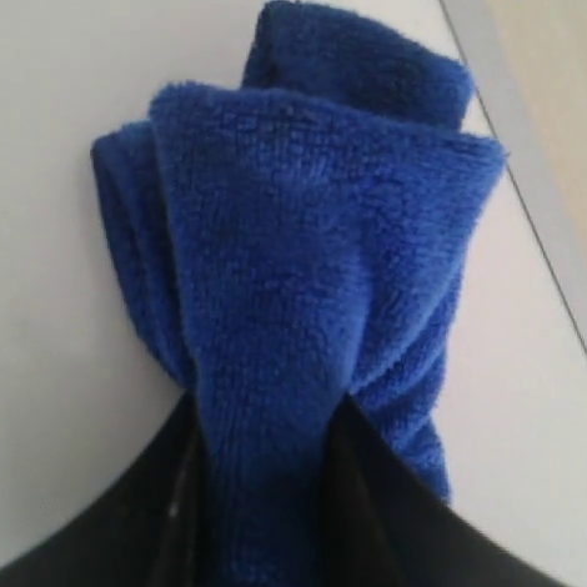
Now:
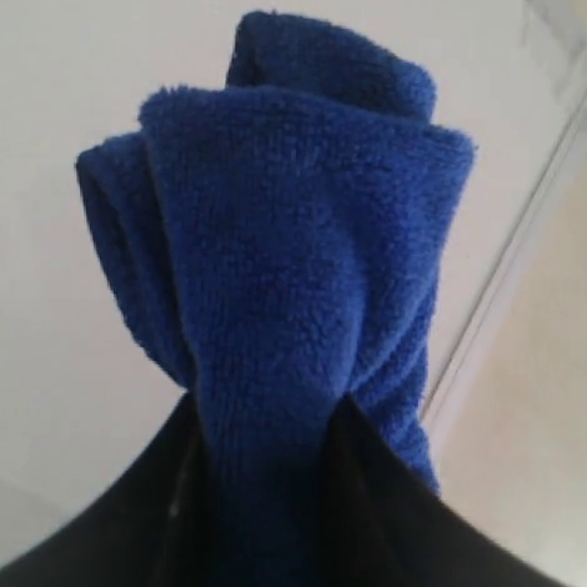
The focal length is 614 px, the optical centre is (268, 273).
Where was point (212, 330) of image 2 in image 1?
moved
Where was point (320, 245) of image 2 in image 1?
moved
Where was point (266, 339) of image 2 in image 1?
moved
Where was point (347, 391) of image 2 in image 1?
on the gripper
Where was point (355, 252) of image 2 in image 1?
moved
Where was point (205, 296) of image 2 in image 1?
moved
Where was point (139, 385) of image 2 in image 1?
out of view
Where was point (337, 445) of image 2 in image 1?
on the gripper
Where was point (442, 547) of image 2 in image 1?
on the gripper
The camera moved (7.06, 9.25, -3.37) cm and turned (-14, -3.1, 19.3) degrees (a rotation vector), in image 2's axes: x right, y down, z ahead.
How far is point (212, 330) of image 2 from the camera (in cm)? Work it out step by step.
In image 1: it moved, so can't triangulate
Depth ≈ 8.9 cm
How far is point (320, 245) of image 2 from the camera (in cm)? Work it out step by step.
In image 1: it moved, so can't triangulate
Depth ≈ 8.9 cm
